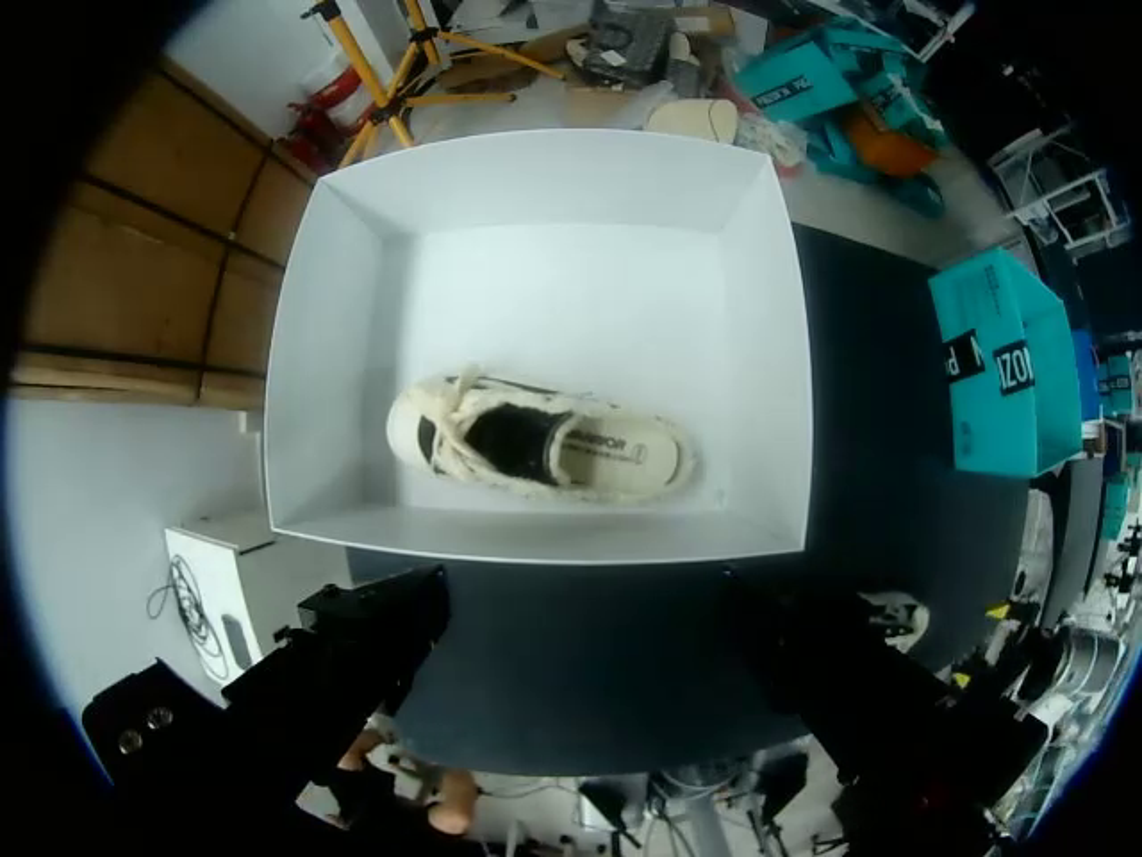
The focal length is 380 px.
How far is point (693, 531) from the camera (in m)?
0.274
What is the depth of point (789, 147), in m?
0.942
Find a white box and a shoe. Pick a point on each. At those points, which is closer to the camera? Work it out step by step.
White box: at (616, 266), depth ≈ 34.4 cm
Shoe: at (470, 427), depth ≈ 27.9 cm
Depths: 27.9 < 34.4
Closer: shoe
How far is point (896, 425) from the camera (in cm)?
34.4
